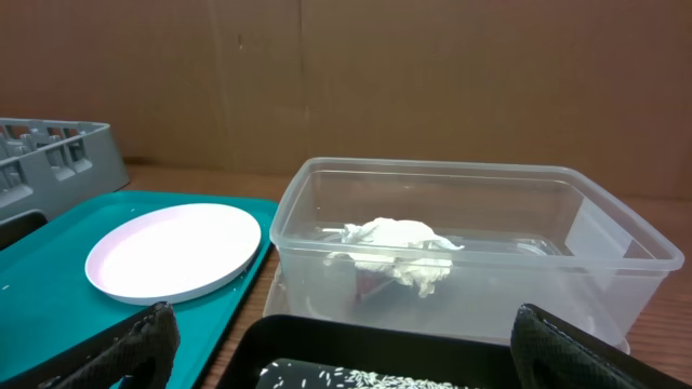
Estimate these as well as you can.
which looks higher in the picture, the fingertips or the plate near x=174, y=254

the plate near x=174, y=254

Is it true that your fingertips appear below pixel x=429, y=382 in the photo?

no

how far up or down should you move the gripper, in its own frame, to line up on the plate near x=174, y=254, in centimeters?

16.6 down

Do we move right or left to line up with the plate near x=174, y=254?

left

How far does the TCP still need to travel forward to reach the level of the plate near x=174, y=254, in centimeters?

27.1

